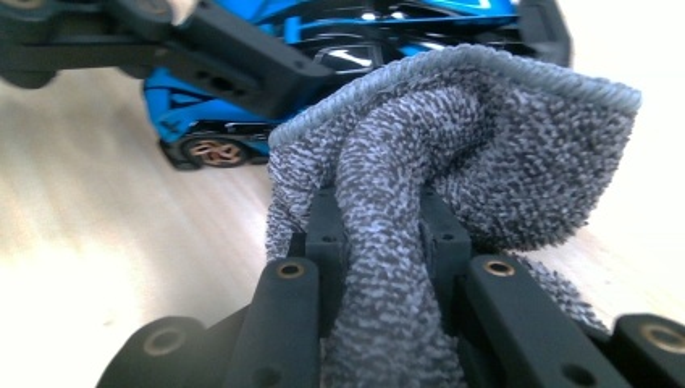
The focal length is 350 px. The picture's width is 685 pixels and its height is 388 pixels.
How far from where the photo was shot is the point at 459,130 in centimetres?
8.0

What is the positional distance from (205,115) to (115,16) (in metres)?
0.045

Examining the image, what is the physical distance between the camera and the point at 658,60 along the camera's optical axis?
146 millimetres

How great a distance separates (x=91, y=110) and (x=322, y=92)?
0.384 feet

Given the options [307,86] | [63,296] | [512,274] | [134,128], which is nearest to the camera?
[512,274]

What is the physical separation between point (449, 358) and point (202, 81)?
8.6cm

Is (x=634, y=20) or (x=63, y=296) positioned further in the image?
(x=634, y=20)

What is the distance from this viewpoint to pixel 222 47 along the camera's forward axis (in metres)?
0.087

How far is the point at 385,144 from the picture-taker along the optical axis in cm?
7.9

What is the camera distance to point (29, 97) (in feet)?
0.513

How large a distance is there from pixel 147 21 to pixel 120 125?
0.089 metres

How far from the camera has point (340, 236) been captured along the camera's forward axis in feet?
0.229

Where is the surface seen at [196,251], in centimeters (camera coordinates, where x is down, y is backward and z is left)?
(2.0, -12.4, 5.2)

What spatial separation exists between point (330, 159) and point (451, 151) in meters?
0.029

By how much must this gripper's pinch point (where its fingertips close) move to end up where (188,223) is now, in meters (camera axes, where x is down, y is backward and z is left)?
(0.005, -0.016, 0.065)

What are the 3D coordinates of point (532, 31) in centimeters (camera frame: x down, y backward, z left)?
(-5.4, -11.6, -6.4)

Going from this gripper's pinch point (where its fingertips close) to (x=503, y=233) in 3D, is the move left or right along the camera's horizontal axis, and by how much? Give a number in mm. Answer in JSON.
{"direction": "right", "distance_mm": 27}

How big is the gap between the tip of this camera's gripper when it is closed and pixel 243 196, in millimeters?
50

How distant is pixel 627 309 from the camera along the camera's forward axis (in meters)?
0.109

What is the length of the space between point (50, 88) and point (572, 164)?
20.3 cm

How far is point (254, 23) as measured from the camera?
133 mm

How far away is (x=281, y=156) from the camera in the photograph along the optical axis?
87 mm

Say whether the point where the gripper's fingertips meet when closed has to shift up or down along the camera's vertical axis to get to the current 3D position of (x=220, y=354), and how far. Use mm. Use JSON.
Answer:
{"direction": "down", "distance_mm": 19}

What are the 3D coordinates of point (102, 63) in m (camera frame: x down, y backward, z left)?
(-0.029, -0.079, 0.054)

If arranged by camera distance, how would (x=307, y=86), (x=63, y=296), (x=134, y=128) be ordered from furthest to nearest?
1. (x=134, y=128)
2. (x=63, y=296)
3. (x=307, y=86)

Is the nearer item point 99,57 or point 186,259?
point 99,57

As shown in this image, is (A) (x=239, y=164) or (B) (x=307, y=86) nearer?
(B) (x=307, y=86)
